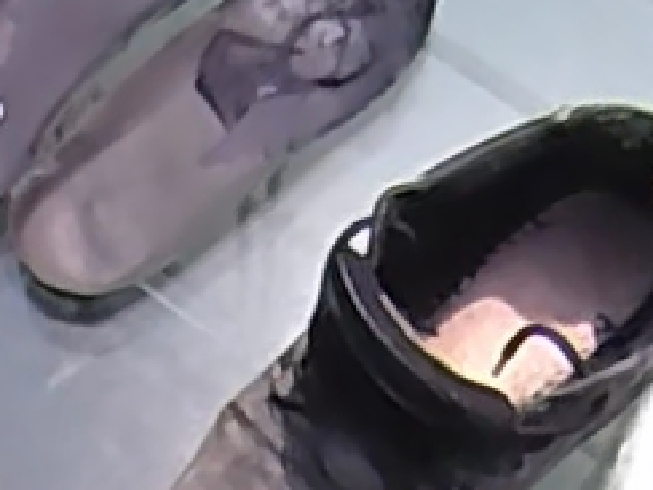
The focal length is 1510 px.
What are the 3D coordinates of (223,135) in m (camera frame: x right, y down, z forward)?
(-0.046, -0.049, 0.670)

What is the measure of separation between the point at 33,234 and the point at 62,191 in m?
0.03

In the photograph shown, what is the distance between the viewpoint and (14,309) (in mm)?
651

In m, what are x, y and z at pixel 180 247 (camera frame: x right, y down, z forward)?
(-0.064, 0.001, 0.656)

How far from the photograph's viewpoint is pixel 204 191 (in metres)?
0.67

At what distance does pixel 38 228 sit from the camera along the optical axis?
63.6 centimetres

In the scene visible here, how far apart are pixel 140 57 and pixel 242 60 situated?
47 mm

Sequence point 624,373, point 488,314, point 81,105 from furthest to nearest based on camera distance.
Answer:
point 81,105 → point 488,314 → point 624,373

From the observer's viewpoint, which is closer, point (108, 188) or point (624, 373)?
point (624, 373)

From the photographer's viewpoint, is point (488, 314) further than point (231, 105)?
No

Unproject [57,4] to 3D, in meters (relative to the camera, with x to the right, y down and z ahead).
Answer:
(-0.126, -0.113, 0.706)

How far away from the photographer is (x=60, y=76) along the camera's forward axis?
2.242ft

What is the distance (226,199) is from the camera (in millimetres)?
666

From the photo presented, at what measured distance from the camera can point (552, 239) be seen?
0.63 metres

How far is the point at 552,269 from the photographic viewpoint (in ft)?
2.05

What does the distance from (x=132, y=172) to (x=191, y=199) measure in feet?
0.09

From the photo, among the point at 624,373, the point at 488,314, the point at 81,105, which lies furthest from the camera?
the point at 81,105

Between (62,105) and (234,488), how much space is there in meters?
0.23

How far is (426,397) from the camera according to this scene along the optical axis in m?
0.48

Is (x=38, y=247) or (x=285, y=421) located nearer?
(x=285, y=421)

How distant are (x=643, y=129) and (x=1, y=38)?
11.84 inches

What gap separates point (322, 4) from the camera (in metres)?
0.72

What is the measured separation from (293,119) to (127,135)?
0.07m
